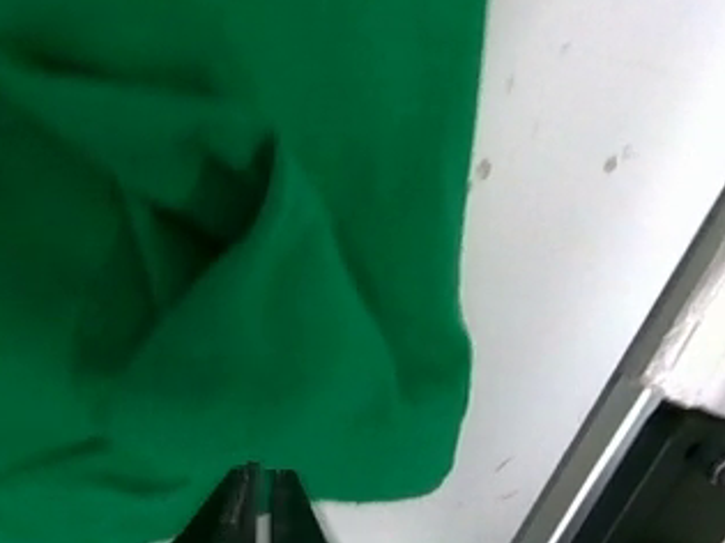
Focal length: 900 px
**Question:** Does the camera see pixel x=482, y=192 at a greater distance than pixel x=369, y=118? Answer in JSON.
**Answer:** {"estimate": true}

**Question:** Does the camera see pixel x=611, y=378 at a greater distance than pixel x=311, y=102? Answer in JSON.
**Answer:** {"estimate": true}

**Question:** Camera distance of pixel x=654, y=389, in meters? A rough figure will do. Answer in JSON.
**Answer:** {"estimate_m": 0.27}

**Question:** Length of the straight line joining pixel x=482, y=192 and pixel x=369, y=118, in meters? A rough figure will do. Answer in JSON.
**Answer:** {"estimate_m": 0.04}

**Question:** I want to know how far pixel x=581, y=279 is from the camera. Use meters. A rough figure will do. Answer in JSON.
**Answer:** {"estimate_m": 0.24}

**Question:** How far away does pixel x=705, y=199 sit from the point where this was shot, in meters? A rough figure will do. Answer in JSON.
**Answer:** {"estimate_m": 0.25}

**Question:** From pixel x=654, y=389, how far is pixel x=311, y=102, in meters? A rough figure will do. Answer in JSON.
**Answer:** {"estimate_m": 0.16}

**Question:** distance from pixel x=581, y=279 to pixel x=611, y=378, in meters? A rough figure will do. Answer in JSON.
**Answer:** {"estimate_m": 0.04}

